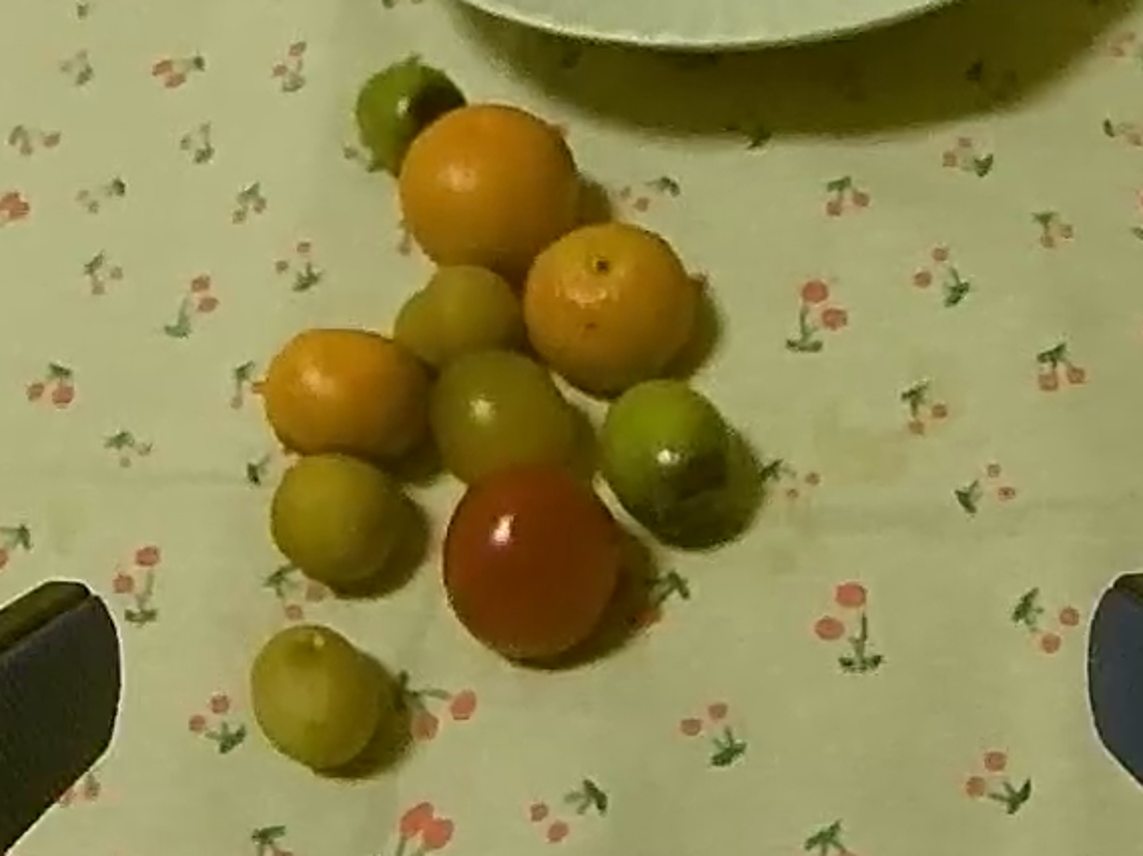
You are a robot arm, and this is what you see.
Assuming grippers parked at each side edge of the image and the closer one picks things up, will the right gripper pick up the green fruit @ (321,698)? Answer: no
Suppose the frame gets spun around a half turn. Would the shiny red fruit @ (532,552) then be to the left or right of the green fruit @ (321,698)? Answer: left
